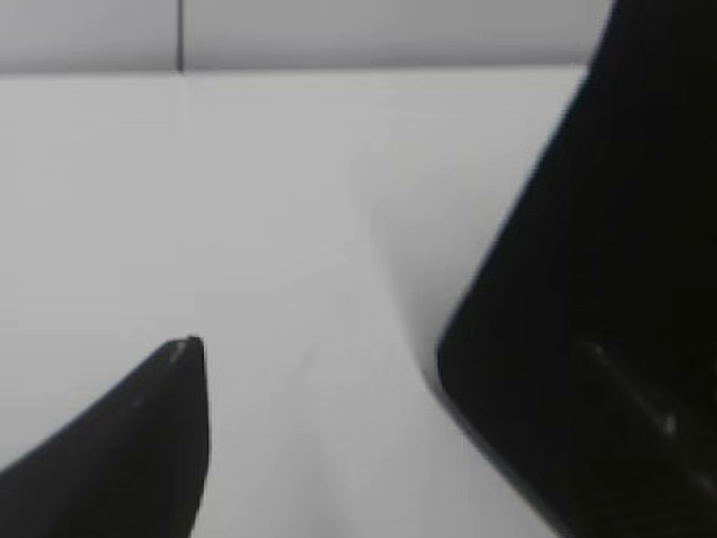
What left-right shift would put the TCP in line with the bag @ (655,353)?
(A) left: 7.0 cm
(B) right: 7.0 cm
B
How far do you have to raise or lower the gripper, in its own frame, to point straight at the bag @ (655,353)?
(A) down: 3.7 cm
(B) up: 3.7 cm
A
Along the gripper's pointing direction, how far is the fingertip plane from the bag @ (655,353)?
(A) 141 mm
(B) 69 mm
B
